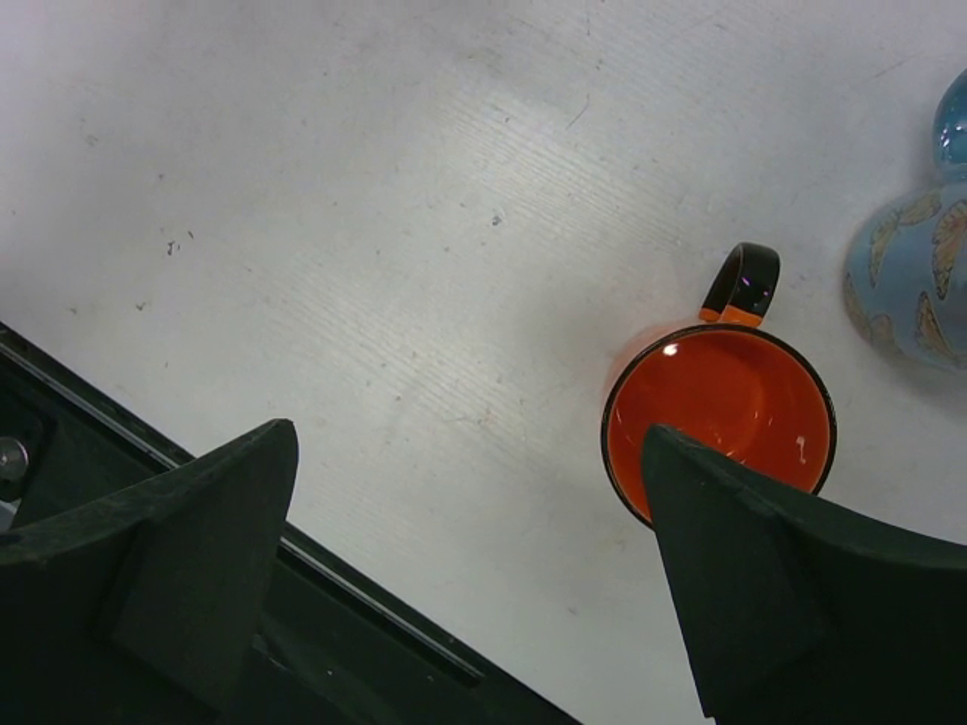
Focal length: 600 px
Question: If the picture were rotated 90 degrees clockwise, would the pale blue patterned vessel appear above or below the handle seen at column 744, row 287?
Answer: below

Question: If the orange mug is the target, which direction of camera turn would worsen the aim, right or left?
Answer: left

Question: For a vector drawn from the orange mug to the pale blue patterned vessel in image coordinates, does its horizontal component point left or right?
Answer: right

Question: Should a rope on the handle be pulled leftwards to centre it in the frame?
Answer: yes

